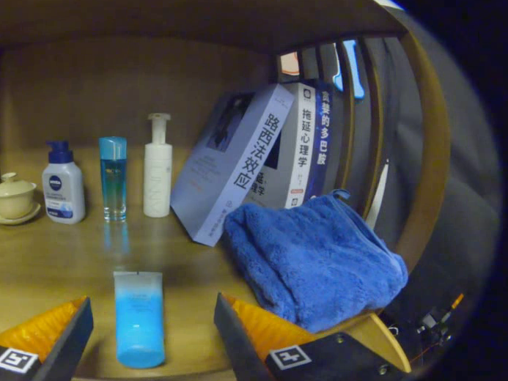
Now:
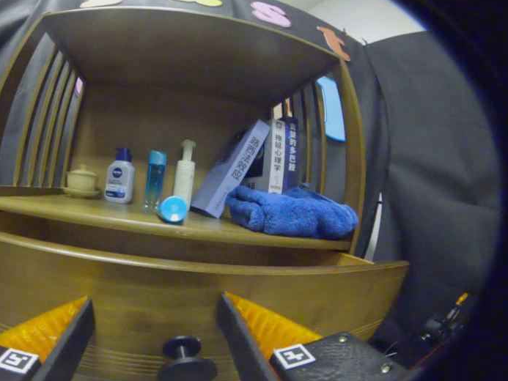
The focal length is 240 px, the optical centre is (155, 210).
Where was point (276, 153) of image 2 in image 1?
[303, 139]
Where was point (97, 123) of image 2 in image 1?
[21, 101]
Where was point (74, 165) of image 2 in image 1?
[1, 167]
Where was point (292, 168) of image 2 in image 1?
[321, 161]
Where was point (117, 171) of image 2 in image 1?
[55, 181]
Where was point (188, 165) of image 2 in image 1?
[162, 152]
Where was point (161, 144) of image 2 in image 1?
[117, 117]
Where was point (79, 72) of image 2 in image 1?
out of view
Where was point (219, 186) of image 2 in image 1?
[216, 200]
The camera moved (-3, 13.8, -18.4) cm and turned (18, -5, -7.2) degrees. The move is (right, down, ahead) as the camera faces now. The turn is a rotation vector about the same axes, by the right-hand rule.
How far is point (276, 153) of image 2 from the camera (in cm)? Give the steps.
Same point in image 1: (303, 139)
Lens distortion: too large to triangulate
Estimated depth ≈ 44.0 cm
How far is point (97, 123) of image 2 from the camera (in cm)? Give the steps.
Same point in image 1: (21, 101)
Lens distortion: too large to triangulate
Estimated depth ≈ 59.8 cm
